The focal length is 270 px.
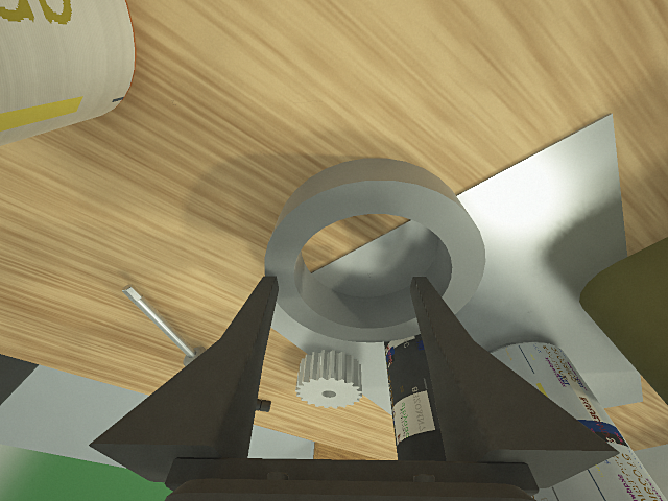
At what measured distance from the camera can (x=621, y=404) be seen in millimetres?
248

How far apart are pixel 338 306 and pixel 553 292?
0.433 ft

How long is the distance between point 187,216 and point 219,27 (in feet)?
0.284

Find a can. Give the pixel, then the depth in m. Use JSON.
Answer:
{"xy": [582, 405], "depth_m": 0.157}

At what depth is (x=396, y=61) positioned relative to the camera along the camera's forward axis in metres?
0.098

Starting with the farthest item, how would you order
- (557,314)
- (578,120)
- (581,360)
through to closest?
(581,360) > (557,314) > (578,120)

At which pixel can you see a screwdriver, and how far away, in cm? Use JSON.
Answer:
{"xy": [162, 324], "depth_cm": 18.4}

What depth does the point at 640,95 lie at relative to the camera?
10.1 centimetres

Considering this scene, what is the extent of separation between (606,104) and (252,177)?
14.8 cm

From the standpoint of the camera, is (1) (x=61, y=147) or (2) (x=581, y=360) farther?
(2) (x=581, y=360)

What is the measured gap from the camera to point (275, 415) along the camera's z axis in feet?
0.993

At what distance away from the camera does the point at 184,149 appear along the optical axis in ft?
0.398

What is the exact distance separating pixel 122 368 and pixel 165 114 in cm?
25.1

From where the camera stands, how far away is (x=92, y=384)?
70.13 inches

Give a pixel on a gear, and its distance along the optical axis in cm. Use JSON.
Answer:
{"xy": [329, 377], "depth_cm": 19.8}

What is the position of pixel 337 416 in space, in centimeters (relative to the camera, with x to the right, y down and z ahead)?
(0.4, 18.4, 29.7)

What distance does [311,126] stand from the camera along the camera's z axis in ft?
0.370

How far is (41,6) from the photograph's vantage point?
0.209ft

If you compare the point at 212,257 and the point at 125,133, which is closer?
the point at 125,133

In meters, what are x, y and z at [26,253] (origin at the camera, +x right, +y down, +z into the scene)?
(-0.189, 0.002, 0.165)
